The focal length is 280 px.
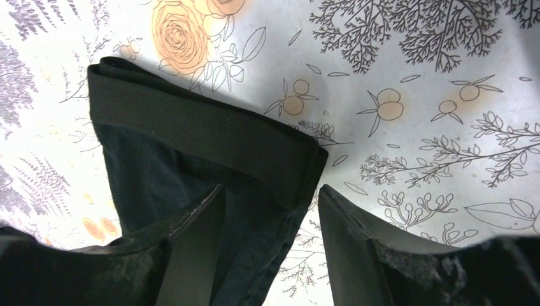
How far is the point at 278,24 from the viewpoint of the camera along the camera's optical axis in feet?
0.426

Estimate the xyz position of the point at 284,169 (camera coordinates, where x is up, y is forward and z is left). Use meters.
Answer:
(-0.007, 0.157, -0.007)

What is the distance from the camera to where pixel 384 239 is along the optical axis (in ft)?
0.249

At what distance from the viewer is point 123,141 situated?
0.207 m

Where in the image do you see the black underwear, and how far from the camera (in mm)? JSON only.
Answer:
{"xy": [204, 134], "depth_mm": 173}

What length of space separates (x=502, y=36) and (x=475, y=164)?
0.172 ft

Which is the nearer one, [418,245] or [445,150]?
[418,245]

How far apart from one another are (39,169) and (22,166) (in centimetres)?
4.1

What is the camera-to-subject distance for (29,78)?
0.794 ft

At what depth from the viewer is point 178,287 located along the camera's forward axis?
3.10 inches

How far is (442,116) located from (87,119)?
0.850 ft

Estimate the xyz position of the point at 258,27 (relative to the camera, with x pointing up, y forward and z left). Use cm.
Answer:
(6.3, 13.5, 0.7)

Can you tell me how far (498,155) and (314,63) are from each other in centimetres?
8.9

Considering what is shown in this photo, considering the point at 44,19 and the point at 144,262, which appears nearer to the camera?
the point at 144,262

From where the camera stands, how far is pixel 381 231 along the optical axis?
8.3cm

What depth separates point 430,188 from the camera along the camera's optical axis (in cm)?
13.5

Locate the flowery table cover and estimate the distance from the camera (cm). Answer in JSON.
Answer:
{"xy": [414, 95], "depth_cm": 11.9}

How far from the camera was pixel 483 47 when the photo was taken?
0.102 metres

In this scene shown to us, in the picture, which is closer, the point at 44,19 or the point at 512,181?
the point at 512,181
